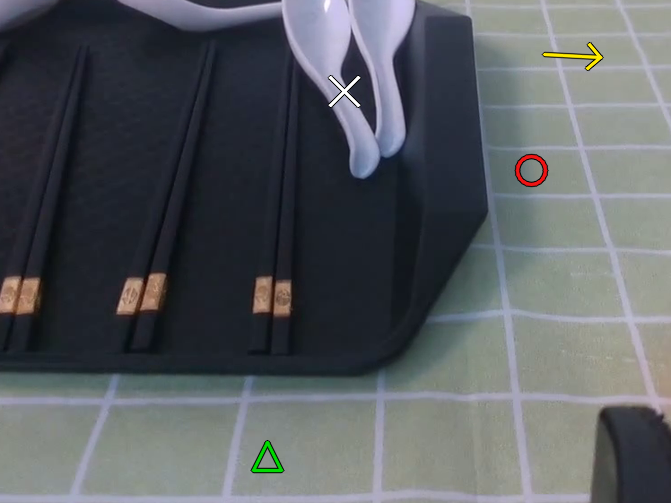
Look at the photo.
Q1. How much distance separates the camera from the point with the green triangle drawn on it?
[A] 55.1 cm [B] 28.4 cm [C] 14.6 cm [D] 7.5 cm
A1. [B]

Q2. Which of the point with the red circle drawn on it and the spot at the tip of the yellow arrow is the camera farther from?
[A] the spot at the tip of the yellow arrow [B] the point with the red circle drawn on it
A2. [A]

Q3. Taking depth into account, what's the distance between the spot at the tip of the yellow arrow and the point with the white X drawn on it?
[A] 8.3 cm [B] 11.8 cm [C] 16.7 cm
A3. [C]

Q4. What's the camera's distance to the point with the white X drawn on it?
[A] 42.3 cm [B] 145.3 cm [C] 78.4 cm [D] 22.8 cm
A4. [A]

